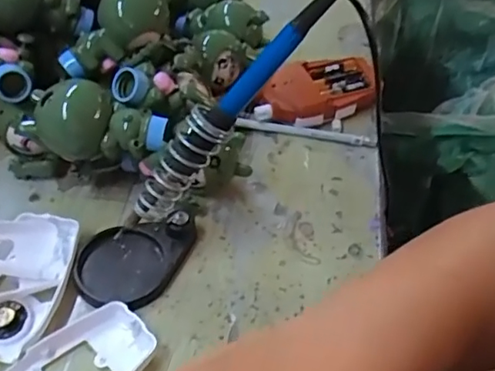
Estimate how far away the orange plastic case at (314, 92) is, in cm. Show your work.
Opposite edges: (254, 99), (375, 91)
Real span ≈ 11.1 cm
Apparent span = √((375 − 254)² + (99 − 91)²) = 121 px
Focal length ≈ 560 px
Depth = focal length × real span / apparent span = 560 × 11.1 / 121 = 51.4 cm
